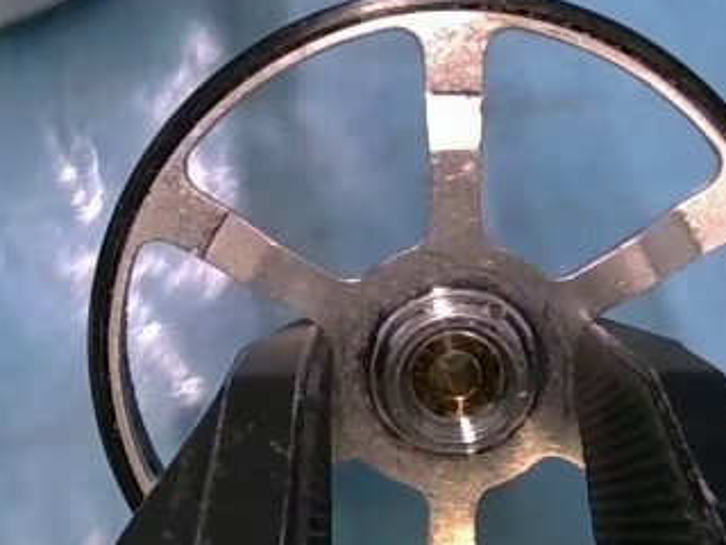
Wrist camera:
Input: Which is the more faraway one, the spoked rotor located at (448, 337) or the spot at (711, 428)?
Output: the spoked rotor located at (448, 337)
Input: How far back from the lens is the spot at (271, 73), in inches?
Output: 3.8 in
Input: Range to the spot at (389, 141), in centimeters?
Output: 16.4 cm
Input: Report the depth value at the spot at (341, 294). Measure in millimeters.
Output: 99 mm
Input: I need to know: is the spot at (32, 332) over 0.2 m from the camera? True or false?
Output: false
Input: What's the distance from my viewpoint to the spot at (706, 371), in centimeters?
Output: 7.9 cm
